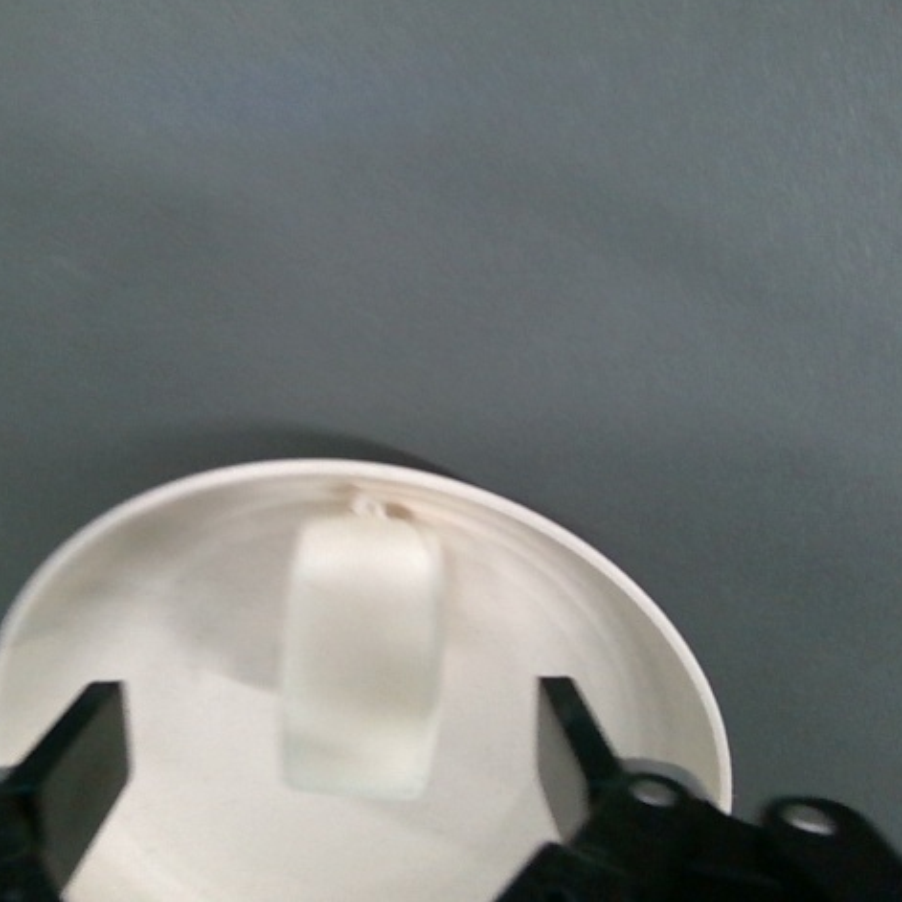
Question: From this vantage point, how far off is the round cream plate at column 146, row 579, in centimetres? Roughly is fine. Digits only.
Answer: 20

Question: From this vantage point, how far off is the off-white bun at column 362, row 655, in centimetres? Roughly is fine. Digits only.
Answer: 18

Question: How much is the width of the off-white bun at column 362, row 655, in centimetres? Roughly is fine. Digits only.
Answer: 4

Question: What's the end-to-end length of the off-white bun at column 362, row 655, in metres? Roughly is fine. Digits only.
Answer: 0.08

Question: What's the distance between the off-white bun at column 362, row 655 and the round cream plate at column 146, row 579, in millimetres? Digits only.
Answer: 65

